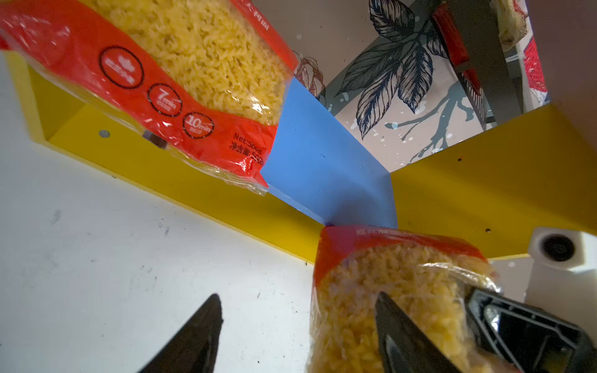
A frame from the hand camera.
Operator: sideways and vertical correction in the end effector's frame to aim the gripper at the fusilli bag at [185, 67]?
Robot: 82 mm left, 89 mm up
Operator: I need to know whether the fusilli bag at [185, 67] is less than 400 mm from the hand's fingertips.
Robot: yes
